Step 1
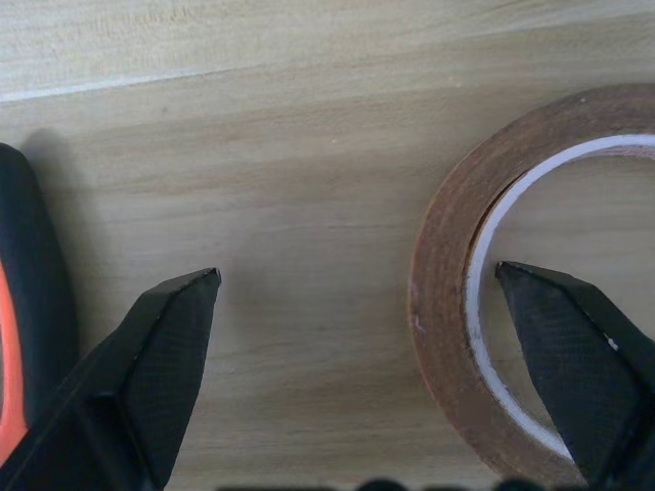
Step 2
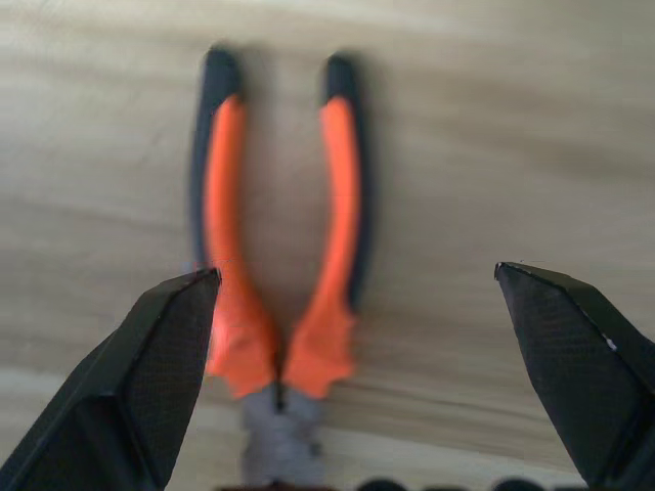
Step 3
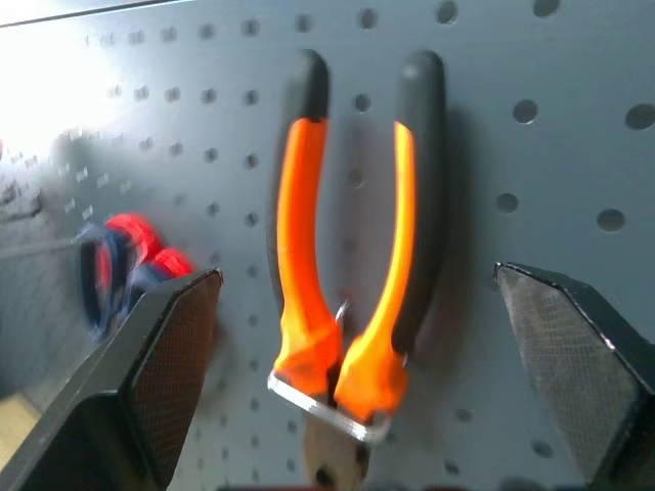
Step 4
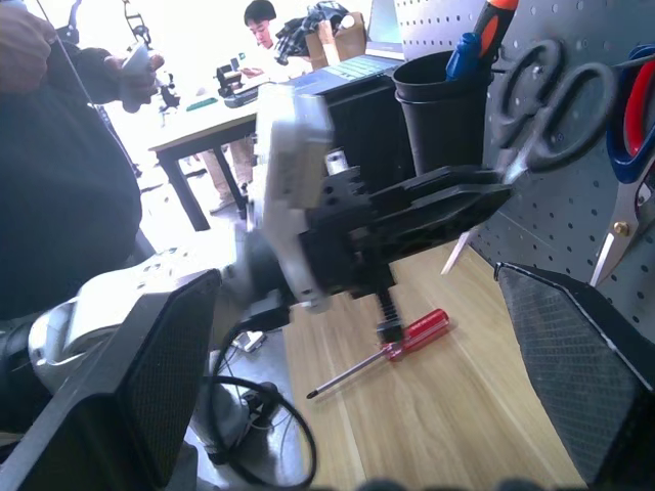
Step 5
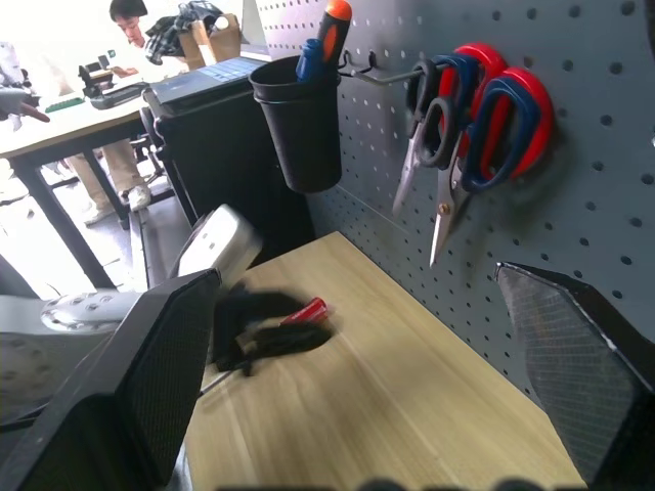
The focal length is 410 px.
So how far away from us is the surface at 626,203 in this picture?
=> 202mm
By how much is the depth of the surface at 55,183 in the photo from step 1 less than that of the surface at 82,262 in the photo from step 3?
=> 111mm
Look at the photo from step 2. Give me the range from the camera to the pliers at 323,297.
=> 125mm
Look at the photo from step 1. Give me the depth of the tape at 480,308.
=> 108mm
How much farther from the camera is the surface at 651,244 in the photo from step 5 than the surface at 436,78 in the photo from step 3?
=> 87mm
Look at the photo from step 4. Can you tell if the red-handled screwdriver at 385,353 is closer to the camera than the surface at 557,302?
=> no
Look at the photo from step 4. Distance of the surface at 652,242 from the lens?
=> 262mm
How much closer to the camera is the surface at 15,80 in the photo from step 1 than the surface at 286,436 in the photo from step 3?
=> 76mm
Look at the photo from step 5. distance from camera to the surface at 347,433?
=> 355mm
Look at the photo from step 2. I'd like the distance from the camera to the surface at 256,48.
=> 132mm
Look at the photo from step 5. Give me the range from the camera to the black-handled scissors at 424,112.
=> 267mm
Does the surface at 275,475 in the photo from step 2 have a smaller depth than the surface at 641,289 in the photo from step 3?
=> no
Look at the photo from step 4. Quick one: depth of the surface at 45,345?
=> 217mm
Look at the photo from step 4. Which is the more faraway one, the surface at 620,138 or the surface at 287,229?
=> the surface at 620,138
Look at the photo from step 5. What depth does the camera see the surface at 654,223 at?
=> 194mm
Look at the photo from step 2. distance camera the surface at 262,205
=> 134mm
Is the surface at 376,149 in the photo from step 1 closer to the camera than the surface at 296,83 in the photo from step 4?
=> yes
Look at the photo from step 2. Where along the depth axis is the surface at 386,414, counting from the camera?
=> 143mm
